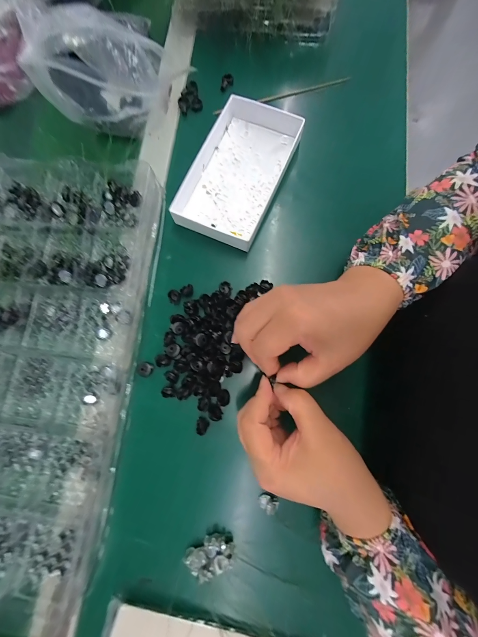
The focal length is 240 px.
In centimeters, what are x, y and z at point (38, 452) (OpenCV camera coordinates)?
(-20.0, 13.3, 24.0)

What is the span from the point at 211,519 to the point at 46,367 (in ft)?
0.767

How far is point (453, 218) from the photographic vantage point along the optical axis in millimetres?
202

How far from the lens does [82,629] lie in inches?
8.86

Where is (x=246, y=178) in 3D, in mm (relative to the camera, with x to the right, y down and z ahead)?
(9, -175, 301)

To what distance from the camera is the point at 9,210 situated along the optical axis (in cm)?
28.7

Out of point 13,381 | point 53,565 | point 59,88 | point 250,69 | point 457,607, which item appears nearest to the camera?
point 457,607

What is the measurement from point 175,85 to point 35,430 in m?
0.455

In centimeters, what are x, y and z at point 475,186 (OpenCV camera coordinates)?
(20.7, -11.6, 21.0)

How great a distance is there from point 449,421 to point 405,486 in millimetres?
107

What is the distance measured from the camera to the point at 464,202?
209 mm

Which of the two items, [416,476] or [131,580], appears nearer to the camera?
[131,580]

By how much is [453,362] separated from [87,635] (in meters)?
0.509

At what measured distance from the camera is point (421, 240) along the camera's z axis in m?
0.204

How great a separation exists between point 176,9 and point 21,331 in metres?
0.482

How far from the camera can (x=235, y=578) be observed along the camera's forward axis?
23.2cm

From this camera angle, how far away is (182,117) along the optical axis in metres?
0.328

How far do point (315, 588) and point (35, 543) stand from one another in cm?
26.1

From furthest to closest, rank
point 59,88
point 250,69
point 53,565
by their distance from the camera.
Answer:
point 250,69, point 59,88, point 53,565

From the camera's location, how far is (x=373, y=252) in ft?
0.691

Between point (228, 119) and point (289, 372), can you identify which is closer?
point (289, 372)

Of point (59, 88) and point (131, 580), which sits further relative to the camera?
point (59, 88)

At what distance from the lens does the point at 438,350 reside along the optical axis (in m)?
0.339
